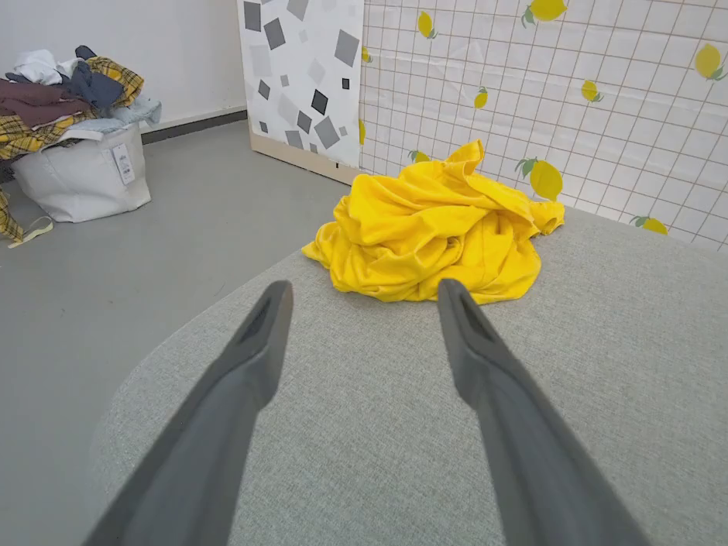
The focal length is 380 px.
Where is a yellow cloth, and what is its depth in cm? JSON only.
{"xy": [429, 225], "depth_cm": 28.8}
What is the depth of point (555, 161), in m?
0.913
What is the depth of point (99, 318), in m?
0.827
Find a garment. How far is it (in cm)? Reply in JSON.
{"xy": [32, 101], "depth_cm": 89.1}
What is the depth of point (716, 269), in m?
0.360
